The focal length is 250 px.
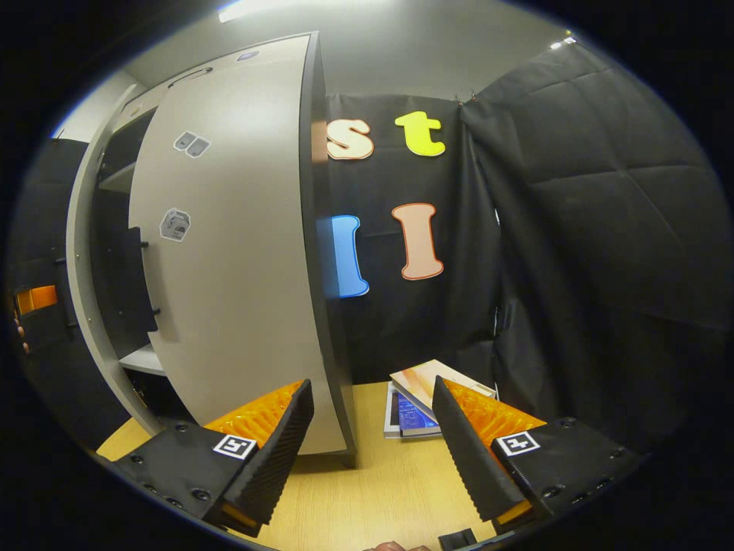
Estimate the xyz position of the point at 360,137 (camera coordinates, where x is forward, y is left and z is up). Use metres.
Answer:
(0.769, 0.026, 0.586)

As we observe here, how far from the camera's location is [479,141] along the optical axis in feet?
2.541

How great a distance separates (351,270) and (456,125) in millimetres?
885

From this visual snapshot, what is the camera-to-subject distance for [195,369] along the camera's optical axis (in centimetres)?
24.6

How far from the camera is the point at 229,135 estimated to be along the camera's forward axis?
0.214 metres

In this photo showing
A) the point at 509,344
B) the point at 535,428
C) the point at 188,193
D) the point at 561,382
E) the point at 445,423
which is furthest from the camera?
the point at 509,344

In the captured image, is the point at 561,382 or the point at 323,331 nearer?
the point at 323,331

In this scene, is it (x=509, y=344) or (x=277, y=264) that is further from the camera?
(x=509, y=344)

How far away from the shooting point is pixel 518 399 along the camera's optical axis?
2.182ft

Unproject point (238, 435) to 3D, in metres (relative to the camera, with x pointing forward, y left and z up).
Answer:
(0.073, 0.057, -0.079)

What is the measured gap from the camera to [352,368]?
79.9 cm

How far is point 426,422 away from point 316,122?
0.707 metres

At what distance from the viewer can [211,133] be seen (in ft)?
0.674

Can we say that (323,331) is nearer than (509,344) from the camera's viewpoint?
Yes

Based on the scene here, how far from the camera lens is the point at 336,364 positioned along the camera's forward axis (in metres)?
0.300

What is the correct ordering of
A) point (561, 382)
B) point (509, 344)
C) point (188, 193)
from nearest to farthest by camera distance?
point (188, 193) < point (561, 382) < point (509, 344)

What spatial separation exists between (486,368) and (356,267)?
68.5 centimetres

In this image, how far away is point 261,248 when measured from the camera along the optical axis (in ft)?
0.815

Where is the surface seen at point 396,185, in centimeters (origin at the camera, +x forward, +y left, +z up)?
(80.7, -10.4, 36.5)

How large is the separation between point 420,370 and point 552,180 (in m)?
0.736

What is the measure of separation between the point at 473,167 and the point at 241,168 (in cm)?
92.3

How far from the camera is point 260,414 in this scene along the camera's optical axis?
95mm

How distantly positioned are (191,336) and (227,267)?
117 mm
